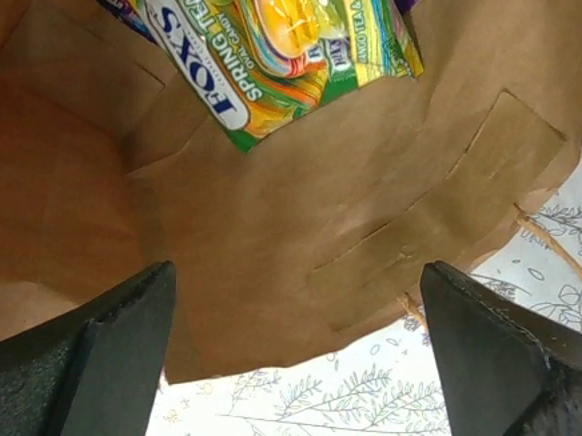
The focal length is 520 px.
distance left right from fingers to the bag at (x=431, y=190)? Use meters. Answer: right: 0.072
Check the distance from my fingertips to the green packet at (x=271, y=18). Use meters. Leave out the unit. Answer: 0.188
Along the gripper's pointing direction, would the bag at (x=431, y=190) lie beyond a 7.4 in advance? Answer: no
